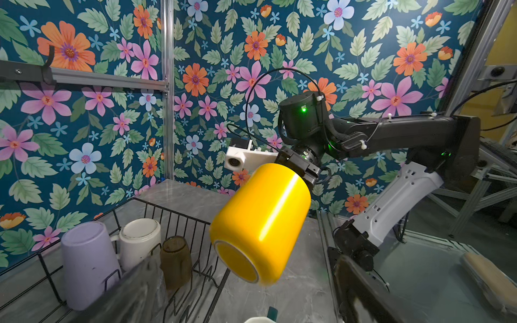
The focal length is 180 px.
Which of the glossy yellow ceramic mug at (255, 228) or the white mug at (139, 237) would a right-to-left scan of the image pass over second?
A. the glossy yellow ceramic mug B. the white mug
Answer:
B.
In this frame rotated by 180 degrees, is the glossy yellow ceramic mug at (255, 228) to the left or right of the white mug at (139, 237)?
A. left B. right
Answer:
A.
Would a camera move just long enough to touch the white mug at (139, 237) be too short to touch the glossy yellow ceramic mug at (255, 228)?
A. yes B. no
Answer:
B.
